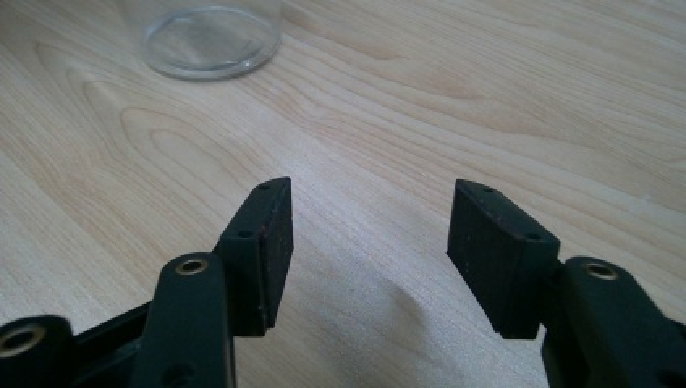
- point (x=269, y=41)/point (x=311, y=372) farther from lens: Point (x=269, y=41)
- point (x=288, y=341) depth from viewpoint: 11.0 centimetres
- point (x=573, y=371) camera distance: 6.0 centimetres
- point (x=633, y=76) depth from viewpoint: 21.1 centimetres
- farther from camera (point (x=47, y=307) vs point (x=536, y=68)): Point (x=536, y=68)
